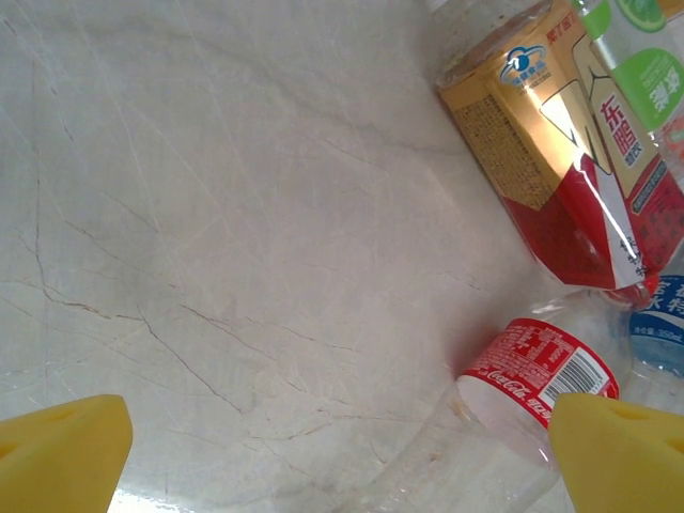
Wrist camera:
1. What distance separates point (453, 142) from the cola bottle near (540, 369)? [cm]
Close to 12.4 centimeters.
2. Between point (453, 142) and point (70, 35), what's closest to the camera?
Point (70, 35) is the nearer one.
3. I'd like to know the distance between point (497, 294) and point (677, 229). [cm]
They're about 9.2 centimeters apart.
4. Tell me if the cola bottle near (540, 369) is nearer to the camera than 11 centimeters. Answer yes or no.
no
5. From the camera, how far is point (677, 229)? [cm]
Its depth is about 20.8 centimeters.
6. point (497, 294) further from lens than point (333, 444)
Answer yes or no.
yes
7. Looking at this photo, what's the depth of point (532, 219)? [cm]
Depth: 22.1 centimeters.
